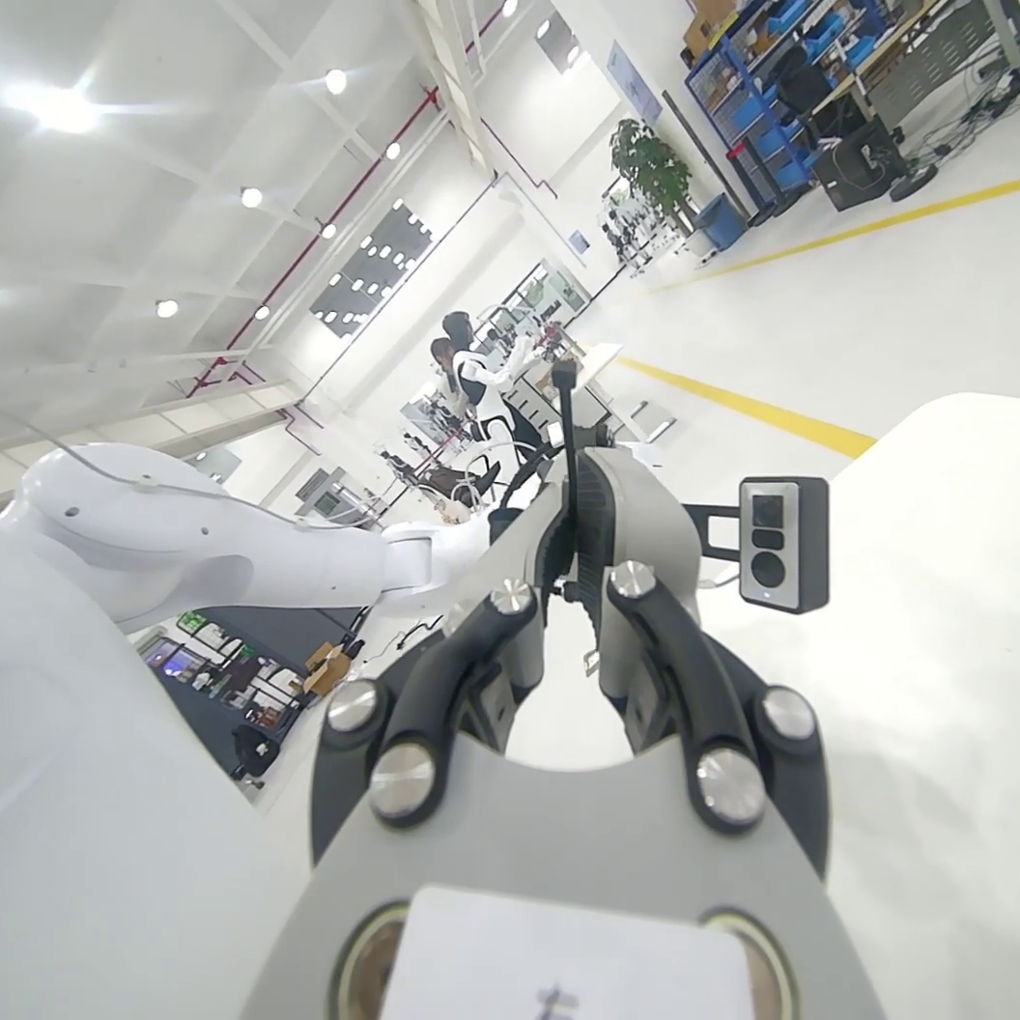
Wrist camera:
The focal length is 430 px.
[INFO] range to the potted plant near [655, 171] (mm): 4719
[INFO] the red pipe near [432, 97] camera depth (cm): 600
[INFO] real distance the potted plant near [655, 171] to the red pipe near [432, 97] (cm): 369
